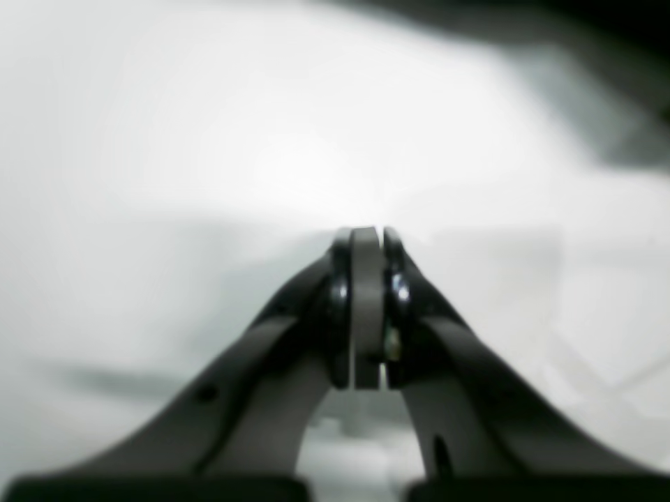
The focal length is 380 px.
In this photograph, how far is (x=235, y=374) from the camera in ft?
0.22

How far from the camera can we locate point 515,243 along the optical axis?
0.15 m

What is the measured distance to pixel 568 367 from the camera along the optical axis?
155 mm

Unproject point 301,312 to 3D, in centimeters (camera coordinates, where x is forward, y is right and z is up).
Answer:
(8.4, -0.7, -1.3)

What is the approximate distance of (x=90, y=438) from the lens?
187 millimetres

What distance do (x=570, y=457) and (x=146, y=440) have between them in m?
0.06

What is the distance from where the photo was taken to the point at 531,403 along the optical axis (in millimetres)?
59

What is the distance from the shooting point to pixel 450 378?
0.221 feet

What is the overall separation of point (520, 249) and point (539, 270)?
0.039ft

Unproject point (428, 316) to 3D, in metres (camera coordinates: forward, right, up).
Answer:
(0.081, 0.020, -0.014)

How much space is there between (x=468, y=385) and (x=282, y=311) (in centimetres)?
4.3

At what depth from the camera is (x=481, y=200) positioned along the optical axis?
15.4 centimetres

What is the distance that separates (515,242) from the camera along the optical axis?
6.03 inches

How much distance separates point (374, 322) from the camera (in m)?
0.09

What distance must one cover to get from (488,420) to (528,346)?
0.12 m

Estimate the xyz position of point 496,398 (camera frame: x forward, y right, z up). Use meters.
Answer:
(0.060, 0.026, -0.024)

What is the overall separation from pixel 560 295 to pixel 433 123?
3.51 inches
